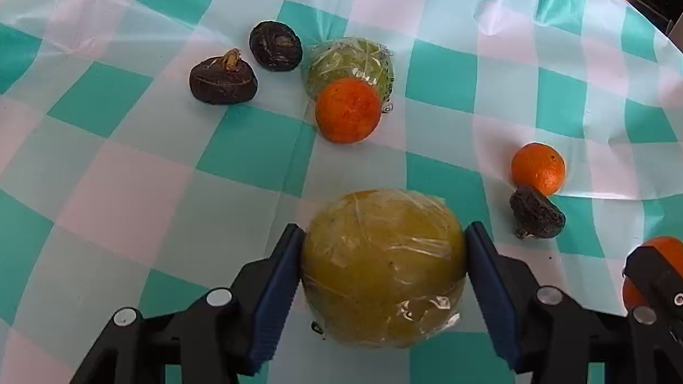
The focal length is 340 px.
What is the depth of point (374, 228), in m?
0.102
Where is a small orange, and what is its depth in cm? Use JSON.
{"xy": [346, 111], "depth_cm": 18.5}
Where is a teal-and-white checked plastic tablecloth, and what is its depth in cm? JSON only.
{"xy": [110, 181], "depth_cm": 12.7}
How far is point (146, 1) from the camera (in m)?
0.192
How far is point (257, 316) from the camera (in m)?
0.069
